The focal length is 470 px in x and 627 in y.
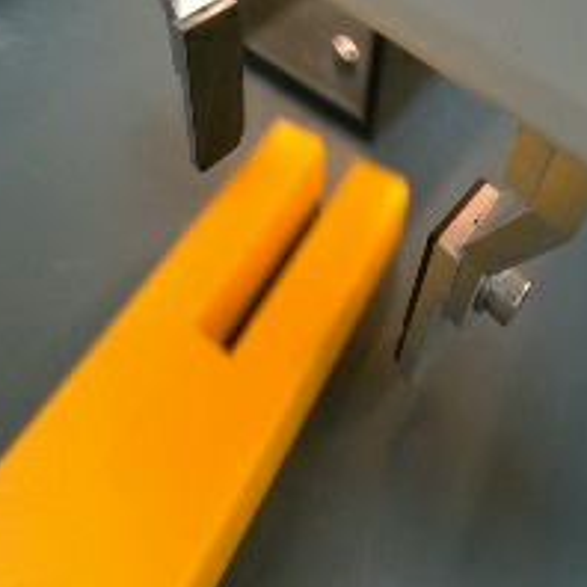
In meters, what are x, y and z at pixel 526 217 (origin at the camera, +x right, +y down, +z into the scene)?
(0.045, -0.011, 0.092)

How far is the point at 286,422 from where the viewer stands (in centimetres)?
11.7

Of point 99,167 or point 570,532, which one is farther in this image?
point 99,167

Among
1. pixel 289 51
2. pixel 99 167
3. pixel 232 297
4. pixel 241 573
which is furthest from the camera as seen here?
pixel 289 51

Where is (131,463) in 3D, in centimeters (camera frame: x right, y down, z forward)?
(-3.8, 3.0, 10.5)

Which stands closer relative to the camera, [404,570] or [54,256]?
[404,570]

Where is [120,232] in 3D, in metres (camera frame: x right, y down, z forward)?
(-0.065, -0.017, 0.172)

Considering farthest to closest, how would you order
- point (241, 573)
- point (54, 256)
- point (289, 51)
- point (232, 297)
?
point (289, 51)
point (54, 256)
point (232, 297)
point (241, 573)

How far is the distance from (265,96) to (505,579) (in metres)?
0.17

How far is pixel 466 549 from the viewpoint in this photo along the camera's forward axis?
0.12 meters

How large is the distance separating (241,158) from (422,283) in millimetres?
108

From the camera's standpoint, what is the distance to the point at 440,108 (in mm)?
219

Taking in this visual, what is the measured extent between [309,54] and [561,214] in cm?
16.3

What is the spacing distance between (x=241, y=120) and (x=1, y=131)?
0.12 metres

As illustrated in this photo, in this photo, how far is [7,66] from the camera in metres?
0.23

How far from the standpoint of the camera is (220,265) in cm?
13.8

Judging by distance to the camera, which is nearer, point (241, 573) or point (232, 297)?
point (241, 573)

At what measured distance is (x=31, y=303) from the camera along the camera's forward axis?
0.15 m

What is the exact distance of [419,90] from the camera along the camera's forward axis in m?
0.22

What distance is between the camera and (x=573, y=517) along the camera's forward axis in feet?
0.40

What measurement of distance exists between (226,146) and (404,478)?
97 millimetres

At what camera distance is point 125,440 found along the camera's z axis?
108mm

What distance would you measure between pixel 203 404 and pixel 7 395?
68 mm
